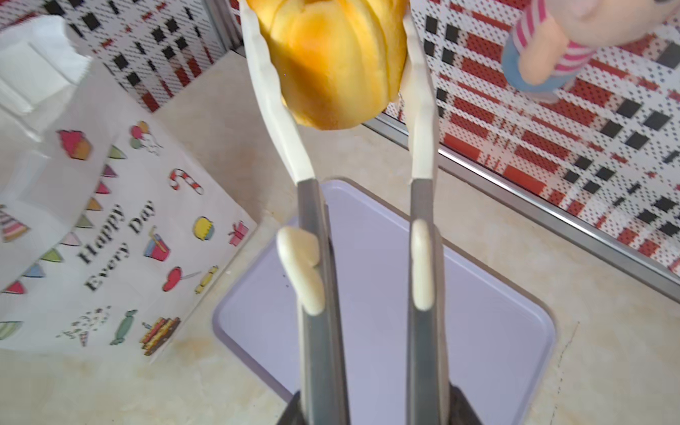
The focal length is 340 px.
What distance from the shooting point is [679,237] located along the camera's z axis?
0.422 metres

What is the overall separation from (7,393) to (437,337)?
590 millimetres

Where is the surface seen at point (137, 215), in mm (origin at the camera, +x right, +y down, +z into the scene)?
(-185, 3, 337)

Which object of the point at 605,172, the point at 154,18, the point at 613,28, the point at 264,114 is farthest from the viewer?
the point at 154,18

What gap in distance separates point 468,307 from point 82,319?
41.5cm

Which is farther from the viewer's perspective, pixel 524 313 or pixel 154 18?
pixel 154 18

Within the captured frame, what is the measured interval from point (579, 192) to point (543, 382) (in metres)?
0.271

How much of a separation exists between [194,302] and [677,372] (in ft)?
2.019

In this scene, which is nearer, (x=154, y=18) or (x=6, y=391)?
(x=6, y=391)

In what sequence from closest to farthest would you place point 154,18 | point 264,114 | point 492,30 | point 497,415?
point 264,114 < point 497,415 < point 492,30 < point 154,18

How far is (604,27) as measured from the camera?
212 mm

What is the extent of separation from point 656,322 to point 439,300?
0.510 meters

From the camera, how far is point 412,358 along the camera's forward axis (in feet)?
0.273

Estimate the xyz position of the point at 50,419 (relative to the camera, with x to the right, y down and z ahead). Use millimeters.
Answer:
(-338, 229, 431)

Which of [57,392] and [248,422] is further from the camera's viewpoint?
[57,392]

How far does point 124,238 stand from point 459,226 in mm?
409

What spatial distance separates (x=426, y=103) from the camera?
0.119 m

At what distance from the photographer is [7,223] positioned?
0.254 metres

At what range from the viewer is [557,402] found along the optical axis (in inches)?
14.65

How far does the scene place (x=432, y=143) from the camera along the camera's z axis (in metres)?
0.114

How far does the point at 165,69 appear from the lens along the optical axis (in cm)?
70.0

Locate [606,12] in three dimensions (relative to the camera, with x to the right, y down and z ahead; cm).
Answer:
(17.0, -11.9, 20.3)

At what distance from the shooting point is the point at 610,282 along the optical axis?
430 mm
